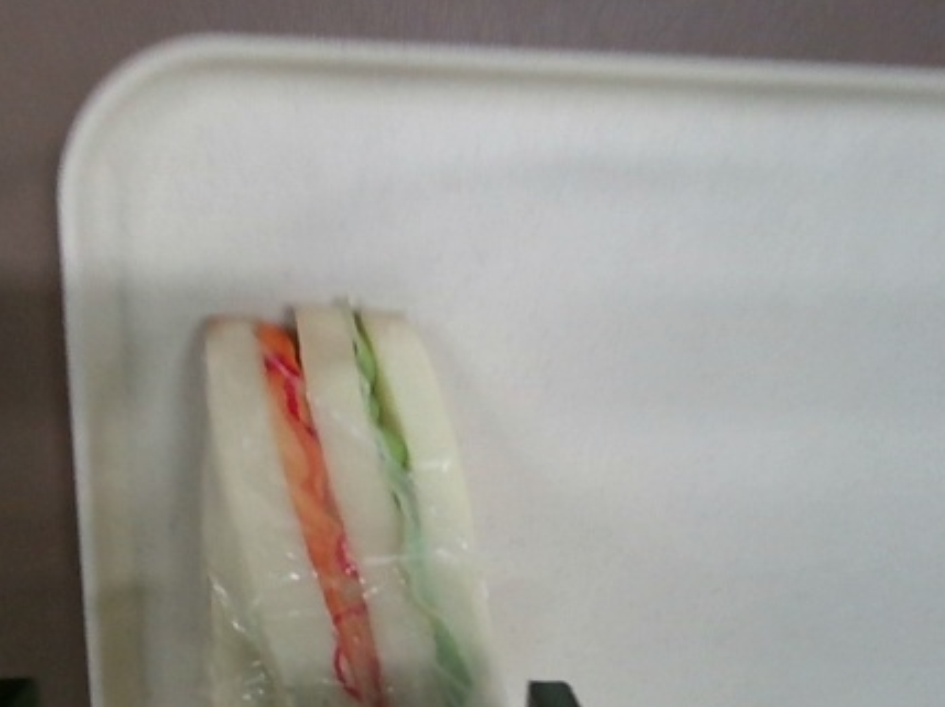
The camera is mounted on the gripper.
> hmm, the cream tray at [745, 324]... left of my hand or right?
right
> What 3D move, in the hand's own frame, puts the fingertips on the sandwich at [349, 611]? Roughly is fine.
right by 1cm / up by 2cm / back by 0cm
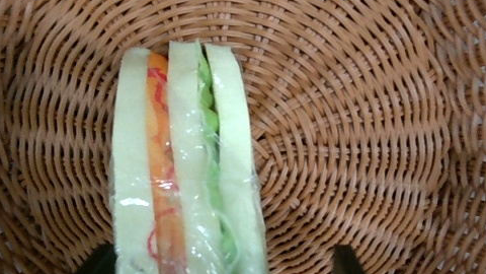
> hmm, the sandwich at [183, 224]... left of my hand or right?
left
